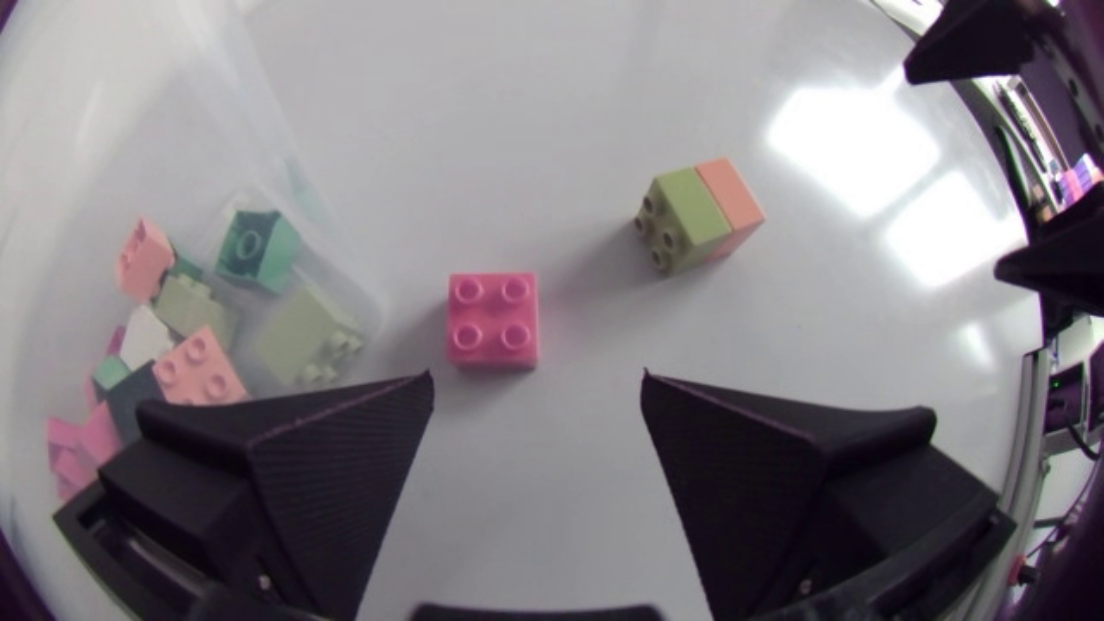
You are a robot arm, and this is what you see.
Teleop here, how wide is the pink brick near [492, 299] so I can set the jaws?
Answer: About 3.0 cm.
What's the camera's distance to the pink brick near [492, 299]?
Answer: About 13.3 cm.
